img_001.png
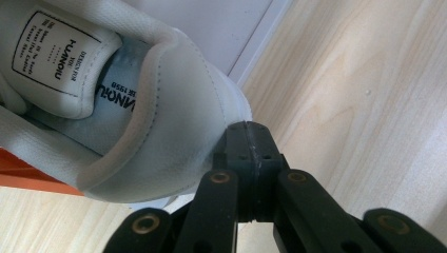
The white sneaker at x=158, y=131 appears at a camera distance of 8 centimeters.
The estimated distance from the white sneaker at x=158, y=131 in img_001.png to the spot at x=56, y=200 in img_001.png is 18 centimeters.
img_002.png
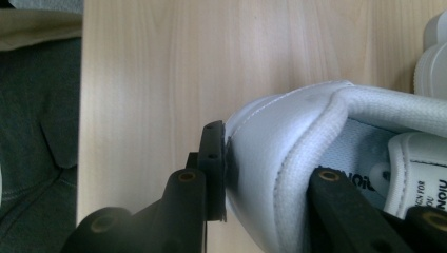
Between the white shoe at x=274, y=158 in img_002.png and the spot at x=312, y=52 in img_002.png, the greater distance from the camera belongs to the spot at x=312, y=52 in img_002.png.
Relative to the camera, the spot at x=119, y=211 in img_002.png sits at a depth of 6 centimeters.
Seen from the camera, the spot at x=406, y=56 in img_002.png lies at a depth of 21 centimeters.
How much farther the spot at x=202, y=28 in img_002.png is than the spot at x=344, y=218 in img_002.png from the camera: 15 centimeters.
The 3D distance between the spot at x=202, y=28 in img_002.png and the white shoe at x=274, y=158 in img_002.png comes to 17 centimeters.
